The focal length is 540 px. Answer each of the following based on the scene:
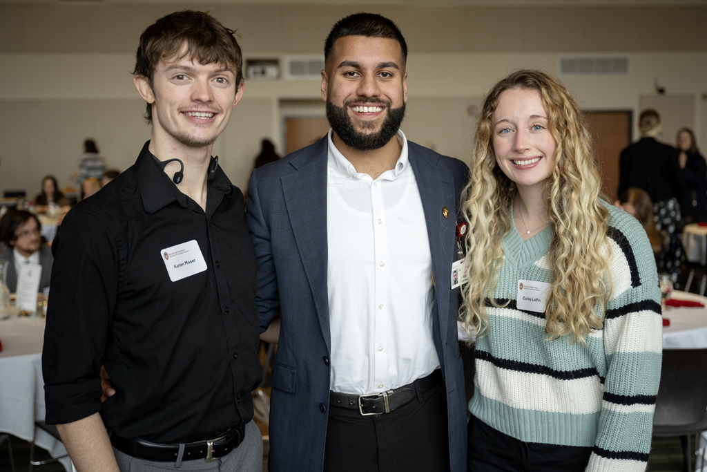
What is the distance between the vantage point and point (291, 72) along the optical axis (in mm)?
9383

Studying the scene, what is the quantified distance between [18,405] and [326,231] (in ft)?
5.89

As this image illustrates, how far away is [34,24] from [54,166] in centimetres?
239

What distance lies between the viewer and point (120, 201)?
4.21 feet

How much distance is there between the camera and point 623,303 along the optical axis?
1437mm

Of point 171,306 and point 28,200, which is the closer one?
point 171,306

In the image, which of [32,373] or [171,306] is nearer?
[171,306]

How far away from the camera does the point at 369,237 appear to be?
1686mm

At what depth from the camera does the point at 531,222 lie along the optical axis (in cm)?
167

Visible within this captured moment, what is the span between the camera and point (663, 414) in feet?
7.78

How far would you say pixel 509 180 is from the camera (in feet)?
5.87

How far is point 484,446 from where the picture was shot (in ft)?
5.51

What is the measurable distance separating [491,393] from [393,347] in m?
0.33

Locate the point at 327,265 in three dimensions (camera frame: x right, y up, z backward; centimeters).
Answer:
(-8, -9, -164)

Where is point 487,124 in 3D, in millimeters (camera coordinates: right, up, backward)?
(421, 353, -1714)

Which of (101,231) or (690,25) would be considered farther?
(690,25)

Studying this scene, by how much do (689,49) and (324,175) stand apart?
34.8ft

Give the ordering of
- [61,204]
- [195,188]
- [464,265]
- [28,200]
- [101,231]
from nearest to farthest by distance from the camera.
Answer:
[101,231] < [195,188] < [464,265] < [61,204] < [28,200]

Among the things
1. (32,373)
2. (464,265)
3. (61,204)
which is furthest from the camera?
(61,204)

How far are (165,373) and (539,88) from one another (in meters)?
1.28

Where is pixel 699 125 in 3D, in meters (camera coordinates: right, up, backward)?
(6.33, 2.02, -9.95)

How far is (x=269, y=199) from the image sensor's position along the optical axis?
1713mm

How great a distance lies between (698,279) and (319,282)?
6.38 metres
